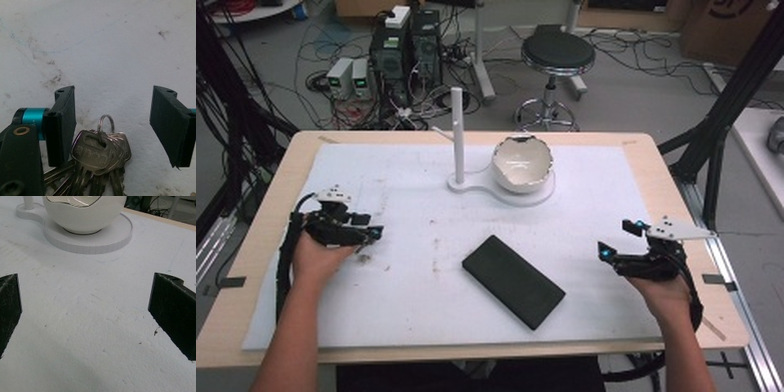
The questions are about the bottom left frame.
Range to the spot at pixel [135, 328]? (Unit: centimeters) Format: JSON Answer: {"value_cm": 19.8}
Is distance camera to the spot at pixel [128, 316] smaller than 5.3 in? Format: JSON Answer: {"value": false}
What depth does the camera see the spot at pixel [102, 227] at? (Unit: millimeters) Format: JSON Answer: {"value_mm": 295}
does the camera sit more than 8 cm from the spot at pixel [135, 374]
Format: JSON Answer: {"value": true}
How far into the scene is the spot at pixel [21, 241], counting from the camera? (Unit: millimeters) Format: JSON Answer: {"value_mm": 297}
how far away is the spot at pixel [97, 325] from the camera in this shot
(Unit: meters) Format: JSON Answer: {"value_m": 0.194}
